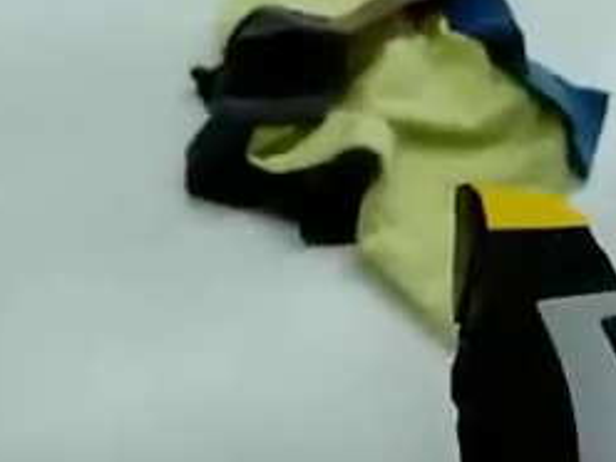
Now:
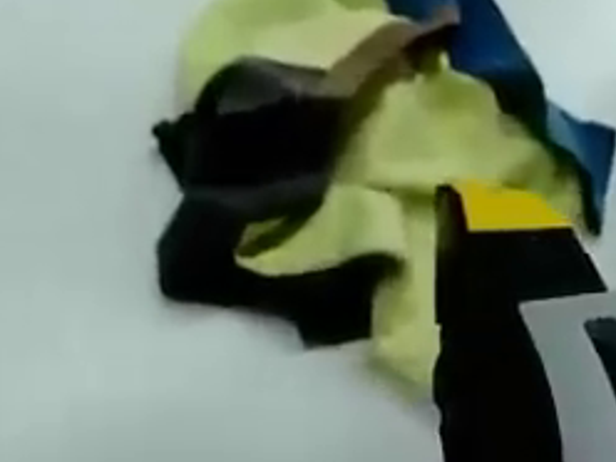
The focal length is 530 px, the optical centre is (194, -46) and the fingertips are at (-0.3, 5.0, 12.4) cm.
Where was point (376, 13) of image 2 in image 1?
out of view
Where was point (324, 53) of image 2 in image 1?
[333, 7]
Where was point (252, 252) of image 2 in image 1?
[262, 154]
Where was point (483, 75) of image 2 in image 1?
[475, 34]
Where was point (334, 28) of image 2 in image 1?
out of view
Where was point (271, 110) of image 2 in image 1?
[282, 35]
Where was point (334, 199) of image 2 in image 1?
[334, 119]
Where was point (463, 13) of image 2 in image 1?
out of view
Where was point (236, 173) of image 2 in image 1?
[251, 88]
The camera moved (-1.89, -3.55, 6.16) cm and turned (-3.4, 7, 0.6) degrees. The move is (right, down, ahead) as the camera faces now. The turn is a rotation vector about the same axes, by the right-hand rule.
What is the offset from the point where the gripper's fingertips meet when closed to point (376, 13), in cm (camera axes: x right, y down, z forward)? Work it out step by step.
In image 1: out of view, so can't triangulate
Estimated depth ≈ 28.0 cm
Right of the camera ≈ 10.1 cm
Down from the camera ≈ 3.3 cm
Offset = (right, down, depth) − fingertips = (10.1, 3.3, 28.0) − (-0.3, 5.0, 12.4) = (10.4, -1.7, 15.6) cm
Between the fingers? no
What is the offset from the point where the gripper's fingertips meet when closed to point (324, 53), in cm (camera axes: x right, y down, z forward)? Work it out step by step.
In image 1: (333, 7)
Lens distortion: small
Corrected for the turn = (333, 7) rotated by (3.4, -7, -0.6) degrees = (266, -27)
Disparity in y = -27 − 53 = -80 px
Pixels from centre = -27 − (-46) = 19 px
Depth = (focal length × move down − pixels from centre × move ahead) ÷ disparity = (530 × (-3.55) − 19 × 6.16) ÷ (-80) = (-1881.5 − 117.04) ÷ (-80) = -1998.54 ÷ (-80) = 25.0 cm
Right of the camera ≈ 6.3 cm
Down from the camera ≈ 4.8 cm
Offset = (right, down, depth) − fingertips = (6.3, 4.8, 25.0) − (-0.3, 5.0, 12.4) = (6.6, -0.2, 12.6) cm
Between the fingers? no
